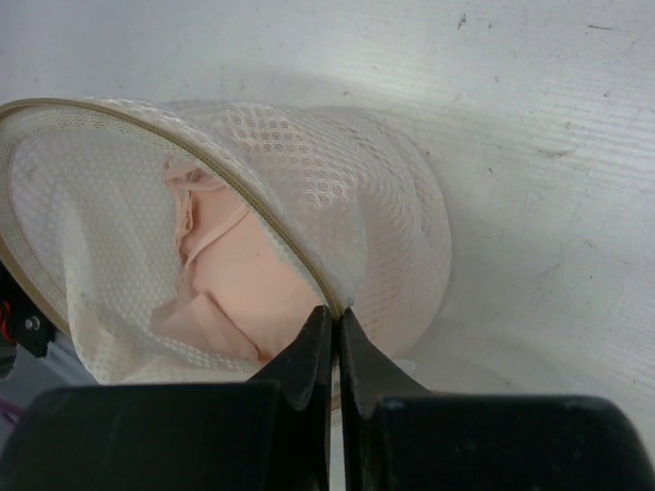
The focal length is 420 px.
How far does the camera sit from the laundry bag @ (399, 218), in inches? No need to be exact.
It's 7in away.
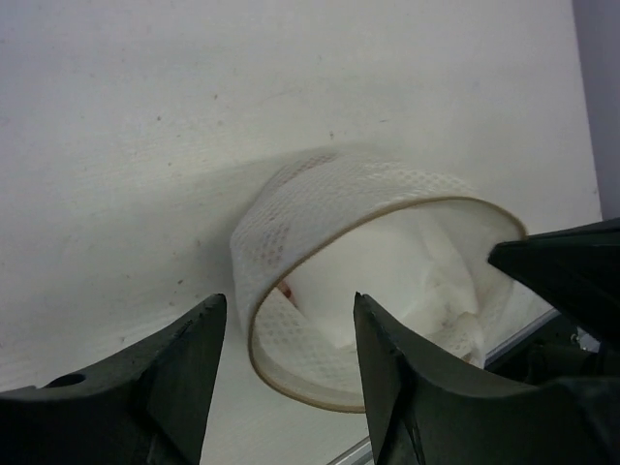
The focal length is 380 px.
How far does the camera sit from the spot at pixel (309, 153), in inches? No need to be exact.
It's 12in away.
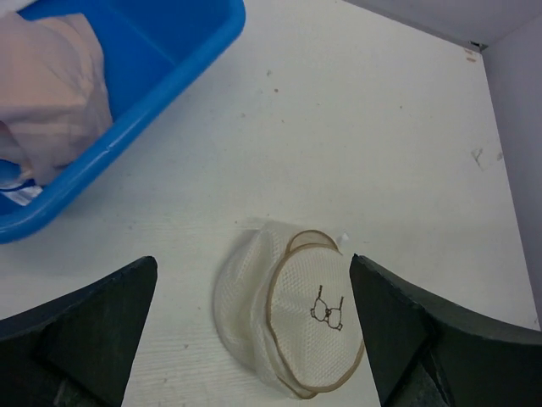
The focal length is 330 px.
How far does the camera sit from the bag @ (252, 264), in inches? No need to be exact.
It's 14in away.
